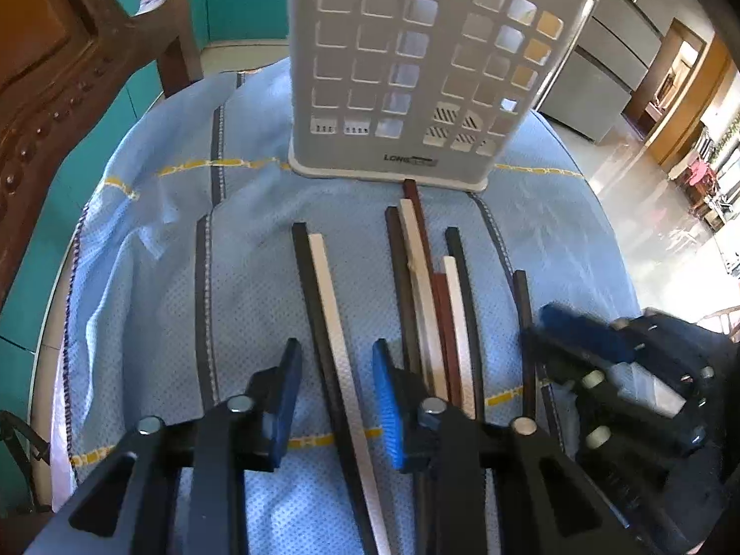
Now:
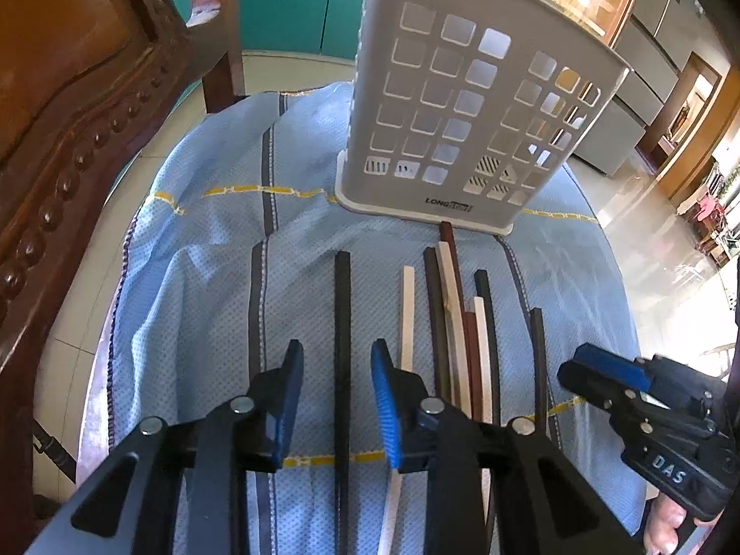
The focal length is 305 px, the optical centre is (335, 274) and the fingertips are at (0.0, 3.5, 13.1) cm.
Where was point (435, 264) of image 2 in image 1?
[397, 224]
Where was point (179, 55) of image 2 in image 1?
[123, 44]
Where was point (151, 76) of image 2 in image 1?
[93, 67]
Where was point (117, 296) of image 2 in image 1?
[71, 283]
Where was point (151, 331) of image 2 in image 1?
[102, 316]
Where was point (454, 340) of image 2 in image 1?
[421, 302]
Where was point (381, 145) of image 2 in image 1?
[324, 101]
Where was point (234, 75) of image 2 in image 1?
[188, 60]
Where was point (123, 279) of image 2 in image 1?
[75, 267]
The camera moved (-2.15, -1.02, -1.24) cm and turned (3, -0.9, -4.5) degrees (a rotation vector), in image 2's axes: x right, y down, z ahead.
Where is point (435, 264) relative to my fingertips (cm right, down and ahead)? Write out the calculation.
In image 1: (397, 224)
Lens distortion: too large to triangulate
Depth by eye ~ 17.8 cm
Right of the camera ~ 6.0 cm
Down from the camera ~ -0.6 cm
From the fingertips = (right, down, depth) - fingertips = (6.0, -0.6, 17.8) - (0.0, 3.5, 13.1) = (6.0, -4.1, 4.7) cm
Between the fingers? no
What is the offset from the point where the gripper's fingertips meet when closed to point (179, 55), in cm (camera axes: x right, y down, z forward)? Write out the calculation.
In image 1: (123, 44)
Lens distortion: too large to triangulate
Depth by eye ~ 12.8 cm
Right of the camera ~ -9.2 cm
Down from the camera ~ -13.0 cm
From the fingertips = (right, down, depth) - fingertips = (-9.2, -13.0, 12.8) - (0.0, 3.5, 13.1) = (-9.2, -16.5, -0.3) cm
Between the fingers? no
